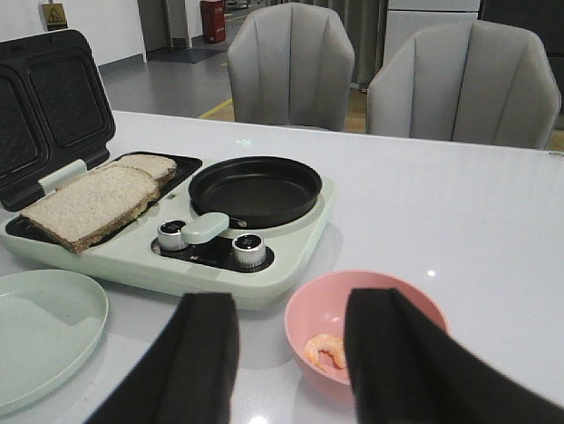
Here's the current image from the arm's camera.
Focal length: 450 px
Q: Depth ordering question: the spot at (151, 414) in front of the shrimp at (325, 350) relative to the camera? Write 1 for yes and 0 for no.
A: 1
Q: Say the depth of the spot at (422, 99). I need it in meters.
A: It's roughly 1.271 meters from the lens.
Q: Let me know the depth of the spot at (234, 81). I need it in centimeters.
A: Its depth is about 171.6 centimeters.
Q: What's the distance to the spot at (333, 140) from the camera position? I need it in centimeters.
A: Roughly 88.7 centimeters from the viewpoint.
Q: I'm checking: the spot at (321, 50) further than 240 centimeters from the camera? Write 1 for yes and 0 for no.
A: 0
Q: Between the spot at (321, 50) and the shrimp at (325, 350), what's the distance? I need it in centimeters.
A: 150.8 centimeters or so.
